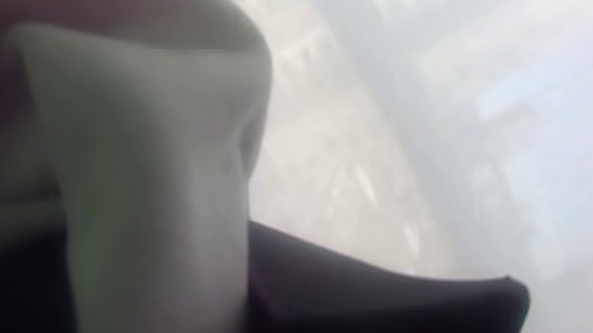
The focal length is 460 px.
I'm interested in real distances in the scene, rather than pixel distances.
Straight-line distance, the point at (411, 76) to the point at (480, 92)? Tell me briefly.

roughly 87 mm

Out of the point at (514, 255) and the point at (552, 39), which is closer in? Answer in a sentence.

The point at (552, 39) is closer.

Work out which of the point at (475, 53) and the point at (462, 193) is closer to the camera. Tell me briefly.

Going with the point at (475, 53).

